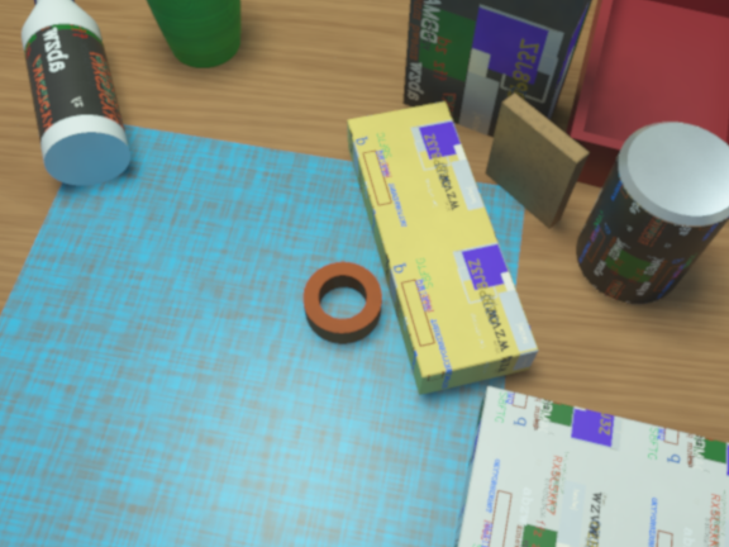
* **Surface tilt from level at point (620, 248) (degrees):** 90°
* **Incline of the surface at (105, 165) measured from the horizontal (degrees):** 90°
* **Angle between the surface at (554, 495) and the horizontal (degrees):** 0°
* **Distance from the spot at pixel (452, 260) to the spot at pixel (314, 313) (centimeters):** 9.6 centimeters
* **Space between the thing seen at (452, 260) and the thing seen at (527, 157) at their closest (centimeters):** 2.0 centimeters
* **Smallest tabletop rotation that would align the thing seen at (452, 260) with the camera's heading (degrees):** 14°
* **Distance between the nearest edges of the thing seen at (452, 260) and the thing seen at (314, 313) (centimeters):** 0.8 centimeters
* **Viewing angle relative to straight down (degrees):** 28°
